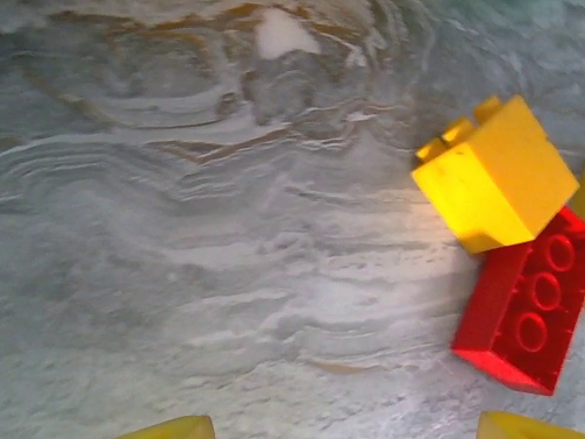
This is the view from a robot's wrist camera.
> If you cropped rows off the bottom of the photo one at a time, which of the yellow brick near 494,175 or the red brick near 529,296 would disappear first?
[A] the red brick [B] the yellow brick
[A]
> Which of the yellow brick near 494,175 or the red brick near 529,296 sits with a smaller gap to the image's lower border?
[A] the yellow brick [B] the red brick
[B]
> Is the yellow brick near 494,175 neither right of the centre nor in the exact middle of the photo?
[A] yes [B] no
[B]
